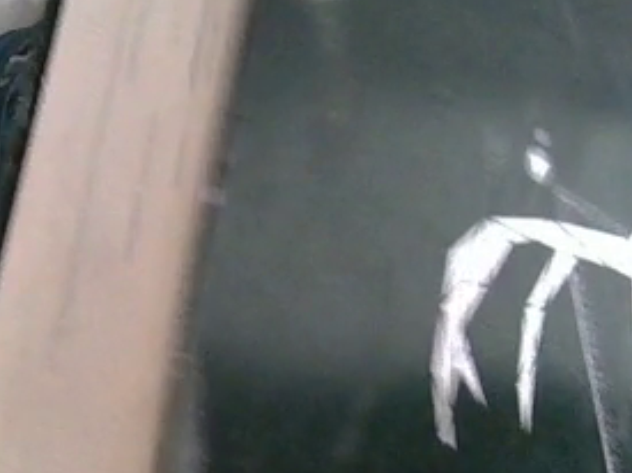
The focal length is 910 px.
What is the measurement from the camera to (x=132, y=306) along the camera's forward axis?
69 millimetres

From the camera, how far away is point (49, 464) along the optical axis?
0.066m

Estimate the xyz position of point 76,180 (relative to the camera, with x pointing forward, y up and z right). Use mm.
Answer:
(72, 5, -19)

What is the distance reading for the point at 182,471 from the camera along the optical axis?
6.9cm

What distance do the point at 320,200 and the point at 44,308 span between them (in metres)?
0.026

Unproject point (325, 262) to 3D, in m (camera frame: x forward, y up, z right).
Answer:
(0.081, -0.002, 0.001)

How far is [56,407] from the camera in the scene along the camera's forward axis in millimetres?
68

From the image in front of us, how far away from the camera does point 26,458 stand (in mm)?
66

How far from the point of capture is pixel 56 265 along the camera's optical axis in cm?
7.0

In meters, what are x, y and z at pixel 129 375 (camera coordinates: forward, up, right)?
(0.068, -0.011, -0.014)

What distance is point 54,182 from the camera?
0.235ft

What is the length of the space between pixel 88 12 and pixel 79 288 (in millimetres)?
23

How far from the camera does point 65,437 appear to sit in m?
0.067

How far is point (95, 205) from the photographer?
7.1cm
